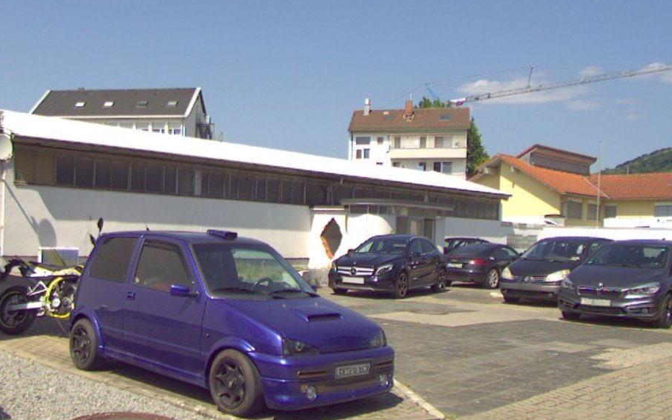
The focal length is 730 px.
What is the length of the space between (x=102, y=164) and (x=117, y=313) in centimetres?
1492

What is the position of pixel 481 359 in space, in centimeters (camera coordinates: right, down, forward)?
(169, 174, 921)

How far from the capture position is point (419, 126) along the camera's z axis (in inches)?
3283

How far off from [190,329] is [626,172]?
68585 mm

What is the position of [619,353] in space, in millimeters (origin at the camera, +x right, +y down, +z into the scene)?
(3470, 1761, 9958)

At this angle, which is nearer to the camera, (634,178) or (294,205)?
(294,205)

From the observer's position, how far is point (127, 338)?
6.45m

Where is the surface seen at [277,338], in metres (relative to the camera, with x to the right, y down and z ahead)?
(-0.43, 0.91, 5.31)

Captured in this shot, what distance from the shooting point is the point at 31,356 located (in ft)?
22.9

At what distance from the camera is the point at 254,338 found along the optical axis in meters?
5.42

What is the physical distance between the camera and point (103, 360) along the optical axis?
268 inches

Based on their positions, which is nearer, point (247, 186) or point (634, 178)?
point (247, 186)

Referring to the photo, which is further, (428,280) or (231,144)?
(231,144)

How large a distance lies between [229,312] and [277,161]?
813 inches

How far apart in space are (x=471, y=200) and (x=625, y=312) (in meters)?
21.9

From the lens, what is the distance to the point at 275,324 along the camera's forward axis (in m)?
5.41

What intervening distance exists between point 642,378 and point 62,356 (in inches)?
242

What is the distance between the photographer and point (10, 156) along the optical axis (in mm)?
17286

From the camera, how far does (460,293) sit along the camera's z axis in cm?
2017

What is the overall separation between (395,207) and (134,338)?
756 inches

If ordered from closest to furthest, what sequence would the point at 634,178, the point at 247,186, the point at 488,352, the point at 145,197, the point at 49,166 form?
the point at 488,352
the point at 49,166
the point at 145,197
the point at 247,186
the point at 634,178

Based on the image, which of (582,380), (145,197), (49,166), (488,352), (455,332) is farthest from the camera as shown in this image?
(145,197)

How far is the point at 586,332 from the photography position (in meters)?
12.5
